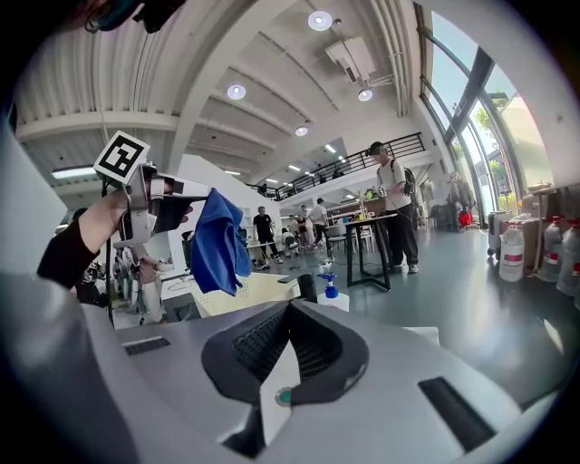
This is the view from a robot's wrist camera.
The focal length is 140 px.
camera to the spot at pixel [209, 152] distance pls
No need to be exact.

240 in

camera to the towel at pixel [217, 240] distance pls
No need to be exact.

8 in

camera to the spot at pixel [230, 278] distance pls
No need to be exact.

8 in

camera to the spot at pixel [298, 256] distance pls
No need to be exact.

158 in

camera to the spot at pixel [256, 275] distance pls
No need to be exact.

21 in

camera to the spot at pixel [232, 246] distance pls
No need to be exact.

8 in

